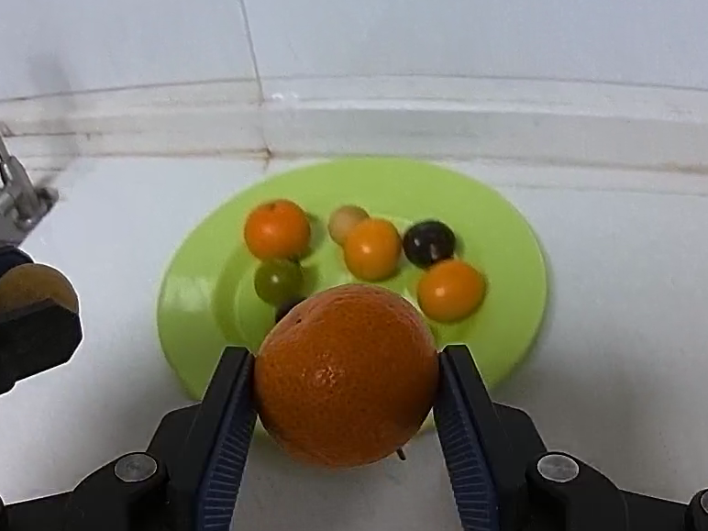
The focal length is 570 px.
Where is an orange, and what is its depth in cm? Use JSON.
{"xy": [348, 366], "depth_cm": 10.0}
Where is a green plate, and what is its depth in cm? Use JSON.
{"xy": [211, 308], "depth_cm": 31.6}
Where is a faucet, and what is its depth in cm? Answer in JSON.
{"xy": [17, 196], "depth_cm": 44.6}
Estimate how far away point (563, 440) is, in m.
0.23
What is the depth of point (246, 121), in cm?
45.0
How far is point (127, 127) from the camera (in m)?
0.48
